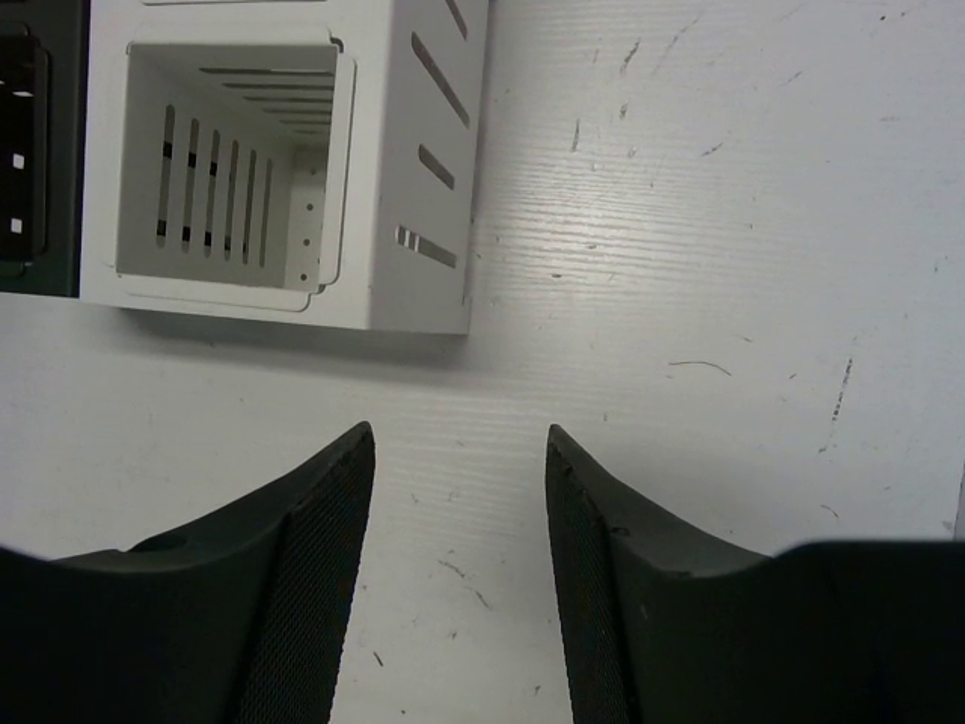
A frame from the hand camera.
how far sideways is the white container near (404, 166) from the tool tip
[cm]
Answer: 2.0 centimeters left.
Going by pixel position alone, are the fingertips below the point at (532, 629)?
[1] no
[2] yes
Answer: 1
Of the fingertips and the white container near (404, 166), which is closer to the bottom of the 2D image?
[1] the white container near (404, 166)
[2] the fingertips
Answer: 2
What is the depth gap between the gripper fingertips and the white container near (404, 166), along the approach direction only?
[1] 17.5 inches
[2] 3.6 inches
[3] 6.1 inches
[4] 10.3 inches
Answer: 2
